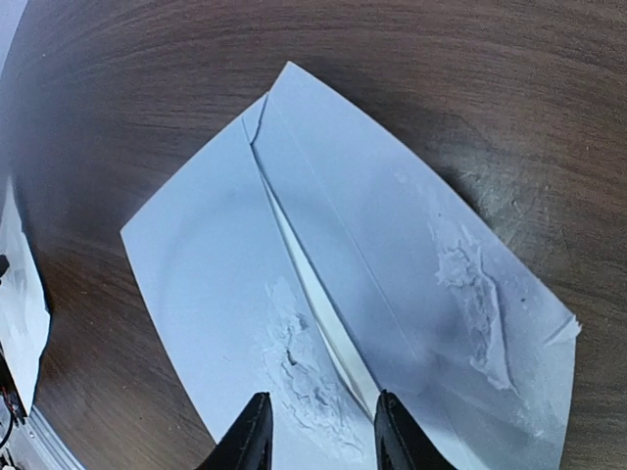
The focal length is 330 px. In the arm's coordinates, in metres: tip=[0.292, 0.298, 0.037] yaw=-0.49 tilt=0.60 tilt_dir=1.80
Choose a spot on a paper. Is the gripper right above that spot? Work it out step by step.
Paper: at (456, 330)
Where the gripper would land: (348, 384)
Offset right in the image: about 0.037 m
Offset up in the image: about 0.023 m
Image right, in the arm's axes = (cos(yaw), sin(yaw)) = (cos(-0.49), sin(-0.49)) = (0.882, -0.471)
Image up, in the arm's axes = (-sin(yaw), cos(yaw)) = (0.471, 0.882)
Move = offset right * image right + offset up * image up = 0.037 * (0.882, -0.471) + 0.023 * (0.471, 0.882) = (0.043, 0.003) m
Goal = tip + move = (0.292, 0.298) + (0.043, 0.003) = (0.335, 0.301) m
Distance to move = sqrt(0.043^2 + 0.003^2) = 0.043 m
Lined up (within 0.02 m)? 0.043 >= 0.02, so no
